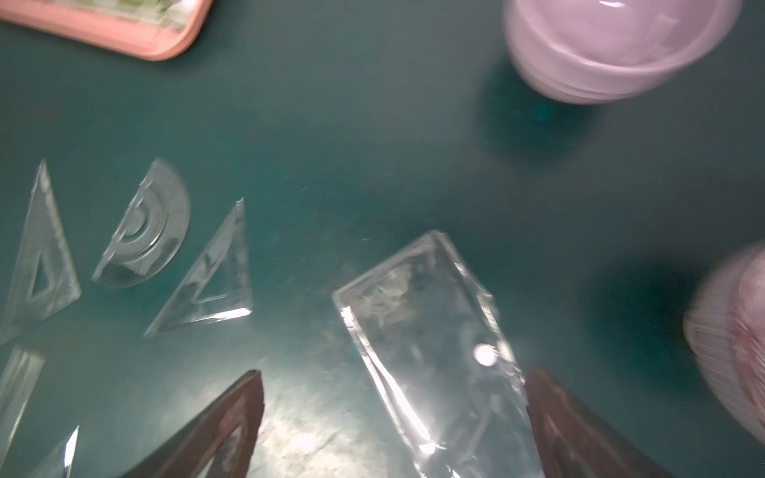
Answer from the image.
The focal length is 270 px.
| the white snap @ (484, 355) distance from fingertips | 115 mm |
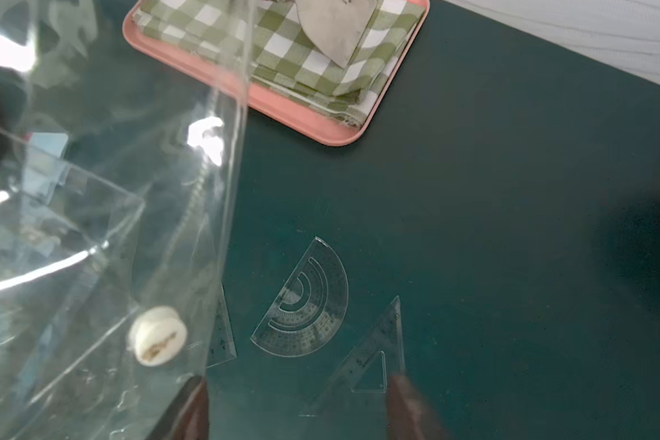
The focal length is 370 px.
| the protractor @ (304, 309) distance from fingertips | 236 mm |
